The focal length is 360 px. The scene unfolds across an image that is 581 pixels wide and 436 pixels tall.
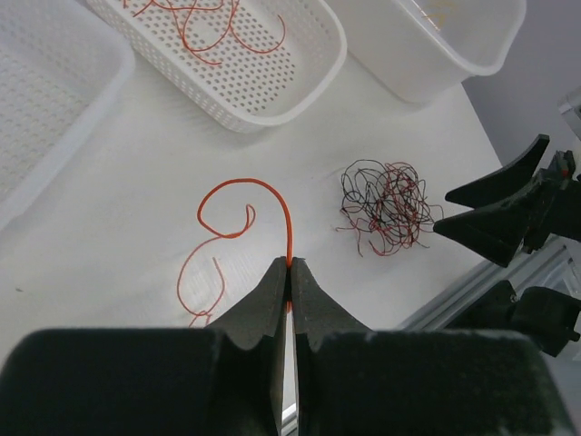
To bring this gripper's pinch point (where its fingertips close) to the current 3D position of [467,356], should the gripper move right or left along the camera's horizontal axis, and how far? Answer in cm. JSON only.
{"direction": "right", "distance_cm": 1.8}

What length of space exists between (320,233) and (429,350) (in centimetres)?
49.3

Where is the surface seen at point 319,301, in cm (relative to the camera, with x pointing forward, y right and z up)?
(9.5, 1.0, -2.0)

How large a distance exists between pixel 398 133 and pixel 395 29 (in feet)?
0.567

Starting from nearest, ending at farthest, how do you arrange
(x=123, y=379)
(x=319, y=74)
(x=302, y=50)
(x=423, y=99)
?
(x=123, y=379), (x=319, y=74), (x=302, y=50), (x=423, y=99)

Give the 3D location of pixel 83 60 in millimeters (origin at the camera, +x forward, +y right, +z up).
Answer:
(401, -225, 190)

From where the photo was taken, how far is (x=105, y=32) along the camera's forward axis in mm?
360

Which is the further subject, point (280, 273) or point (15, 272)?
point (15, 272)

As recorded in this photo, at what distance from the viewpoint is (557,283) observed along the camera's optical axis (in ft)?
2.323

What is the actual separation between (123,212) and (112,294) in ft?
0.323

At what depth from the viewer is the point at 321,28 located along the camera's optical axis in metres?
0.522

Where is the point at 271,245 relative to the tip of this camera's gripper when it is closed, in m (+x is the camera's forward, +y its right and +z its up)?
(0.341, -0.014, -0.008)

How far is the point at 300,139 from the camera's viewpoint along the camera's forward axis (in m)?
0.546

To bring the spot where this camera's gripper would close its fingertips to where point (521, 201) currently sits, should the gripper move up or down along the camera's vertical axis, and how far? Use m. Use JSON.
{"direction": "up", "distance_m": 0.041}

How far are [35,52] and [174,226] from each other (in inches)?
10.12

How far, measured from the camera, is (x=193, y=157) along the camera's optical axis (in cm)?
47.7

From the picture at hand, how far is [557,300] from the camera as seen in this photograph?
488mm

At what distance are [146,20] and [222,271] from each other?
0.361 meters

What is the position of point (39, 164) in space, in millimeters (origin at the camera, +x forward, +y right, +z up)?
(317, -216, 56)

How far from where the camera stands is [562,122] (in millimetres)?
665

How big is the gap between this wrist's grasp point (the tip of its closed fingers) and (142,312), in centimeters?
32.3

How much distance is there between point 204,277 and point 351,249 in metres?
0.223

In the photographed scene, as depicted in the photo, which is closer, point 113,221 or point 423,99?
point 113,221

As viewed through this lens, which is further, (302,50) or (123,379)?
(302,50)

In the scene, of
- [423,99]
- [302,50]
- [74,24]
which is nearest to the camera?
[74,24]

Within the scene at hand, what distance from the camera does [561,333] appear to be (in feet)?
1.490

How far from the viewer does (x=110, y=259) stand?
16.37 inches
